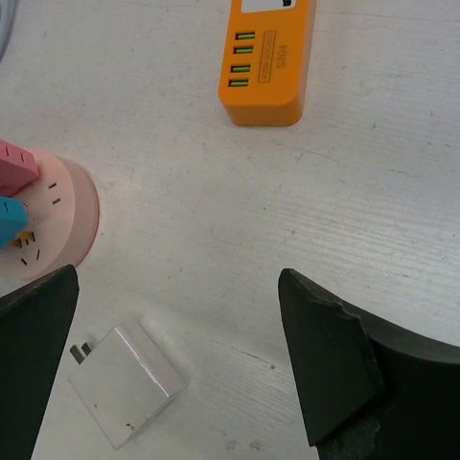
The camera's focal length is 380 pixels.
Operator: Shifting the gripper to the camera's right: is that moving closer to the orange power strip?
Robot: Yes
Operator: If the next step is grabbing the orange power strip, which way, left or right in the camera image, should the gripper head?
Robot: Right
